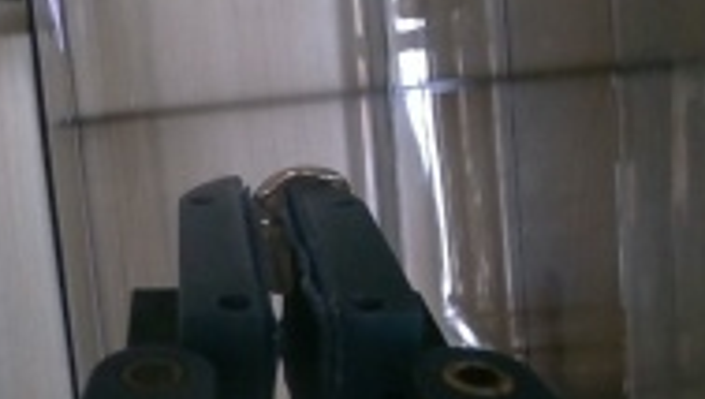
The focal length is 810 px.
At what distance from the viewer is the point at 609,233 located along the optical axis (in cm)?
19.0

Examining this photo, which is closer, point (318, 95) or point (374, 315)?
point (374, 315)

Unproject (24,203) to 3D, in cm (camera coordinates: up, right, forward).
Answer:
(-0.1, -7.1, 16.7)

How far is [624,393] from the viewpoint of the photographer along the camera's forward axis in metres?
0.196

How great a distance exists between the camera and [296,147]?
176 millimetres

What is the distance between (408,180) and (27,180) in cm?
8.3

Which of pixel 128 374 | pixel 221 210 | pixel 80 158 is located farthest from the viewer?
pixel 80 158

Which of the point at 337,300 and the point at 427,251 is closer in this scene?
the point at 337,300

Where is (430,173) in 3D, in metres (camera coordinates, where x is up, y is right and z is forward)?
(0.006, 0.016, 0.182)

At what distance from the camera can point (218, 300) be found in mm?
76

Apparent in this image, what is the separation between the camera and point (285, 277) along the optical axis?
91 mm

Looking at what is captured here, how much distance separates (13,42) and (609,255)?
0.451 ft

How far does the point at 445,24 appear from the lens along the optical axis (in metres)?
0.178

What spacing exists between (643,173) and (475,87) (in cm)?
4.1

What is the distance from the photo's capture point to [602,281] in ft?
0.629

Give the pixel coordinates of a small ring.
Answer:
(304, 184)

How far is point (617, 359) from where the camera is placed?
195 millimetres

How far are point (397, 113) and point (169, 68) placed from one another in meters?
0.050
